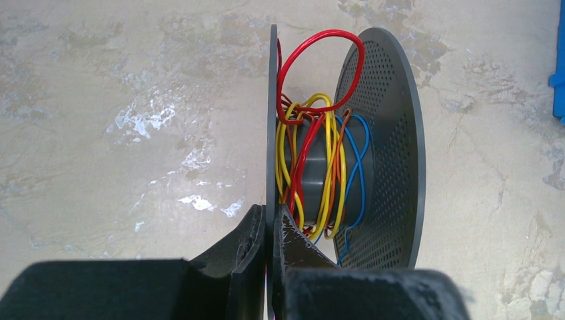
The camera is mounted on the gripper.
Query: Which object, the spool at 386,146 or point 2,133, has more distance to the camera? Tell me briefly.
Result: It would be point 2,133.
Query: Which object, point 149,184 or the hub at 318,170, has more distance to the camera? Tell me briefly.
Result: It would be point 149,184.
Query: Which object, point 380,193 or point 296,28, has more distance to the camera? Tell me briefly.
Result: It would be point 296,28.
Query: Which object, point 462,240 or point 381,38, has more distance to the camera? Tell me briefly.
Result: It would be point 462,240.
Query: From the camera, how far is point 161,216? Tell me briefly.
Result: Estimated at 32.6 cm.
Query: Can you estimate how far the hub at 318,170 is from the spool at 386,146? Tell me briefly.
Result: roughly 4.3 cm
